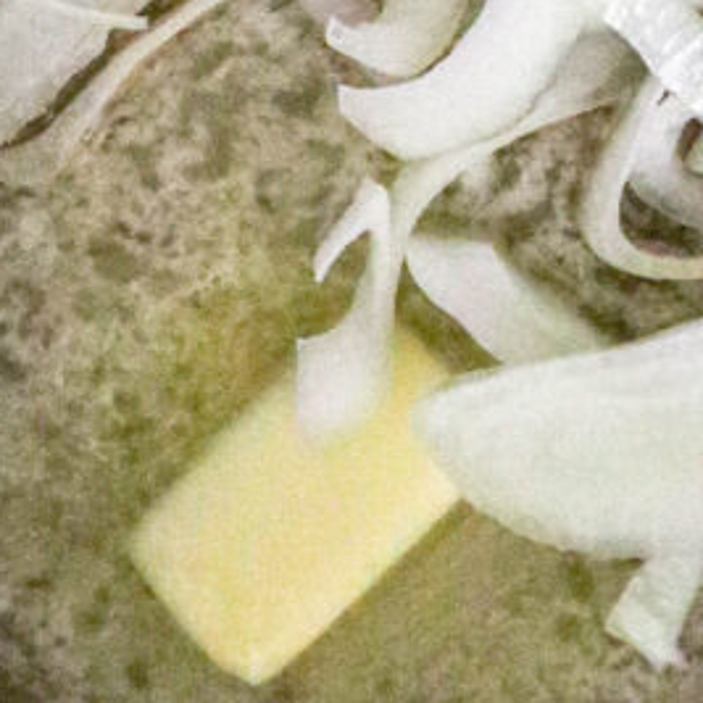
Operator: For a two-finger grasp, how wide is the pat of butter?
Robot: 27 millimeters
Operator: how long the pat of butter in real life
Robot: 46 millimeters
